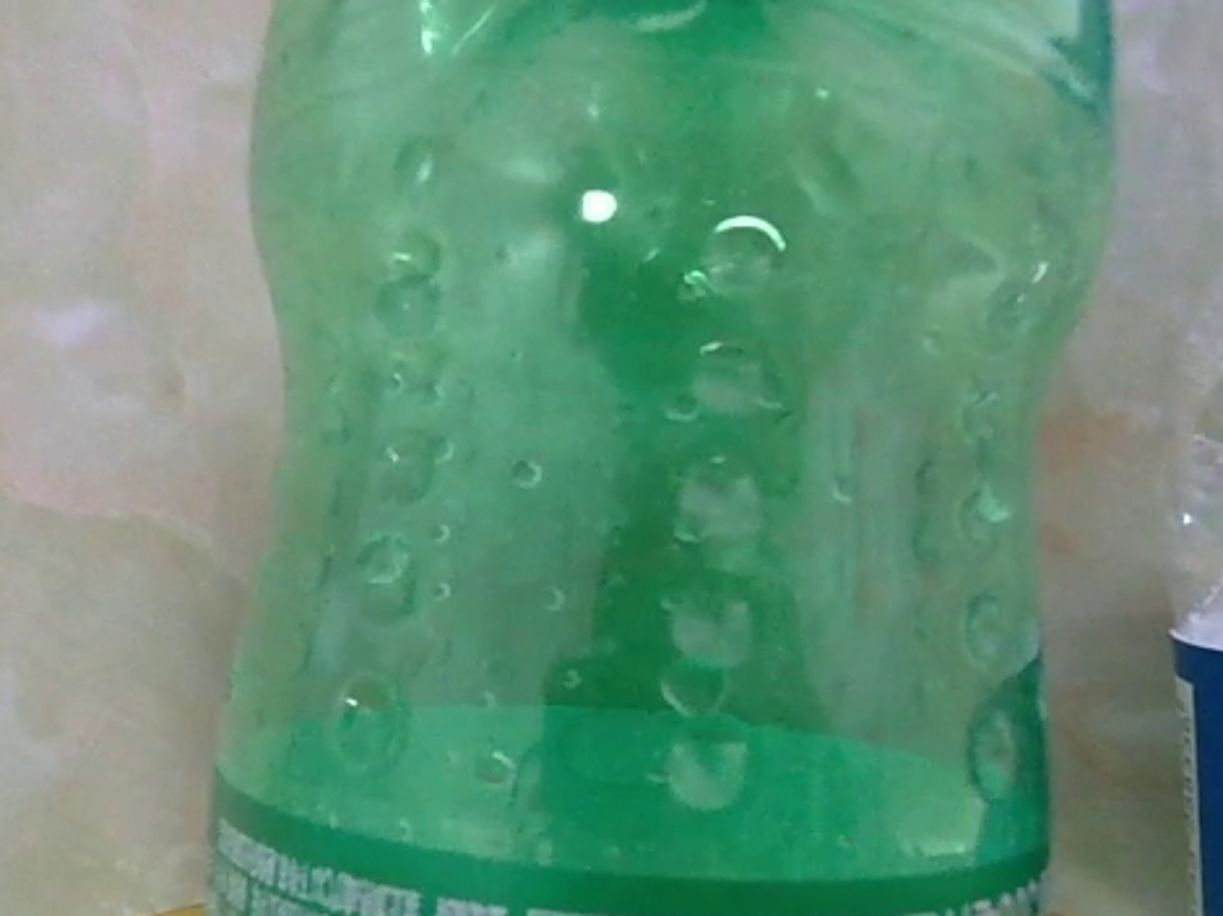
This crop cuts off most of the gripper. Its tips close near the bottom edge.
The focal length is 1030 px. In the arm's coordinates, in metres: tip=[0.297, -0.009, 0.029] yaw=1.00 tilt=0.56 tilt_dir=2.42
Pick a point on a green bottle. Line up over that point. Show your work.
Green bottle: at (628, 873)
Where the gripper would land: (612, 893)
Error right in the picture ≈ -0.003 m
Error up in the picture ≈ 0.011 m
Picture right, in the arm's axes = (cos(yaw), sin(yaw)) = (cos(1.00), sin(1.00)) = (0.540, 0.841)
Picture up, in the arm's axes = (-sin(yaw), cos(yaw)) = (-0.841, 0.540)
Move = error right * picture right + error up * picture up = -0.003 * (0.540, 0.841) + 0.011 * (-0.841, 0.540) = (-0.011, 0.003) m
Target = tip + move = (0.297, -0.009) + (-0.011, 0.003) = (0.286, -0.006) m
Length of the move = sqrt((-0.011)^2 + 0.003^2) = 0.011 m
Already lined up (within 0.02 m)? 0.011 < 0.02, so yes
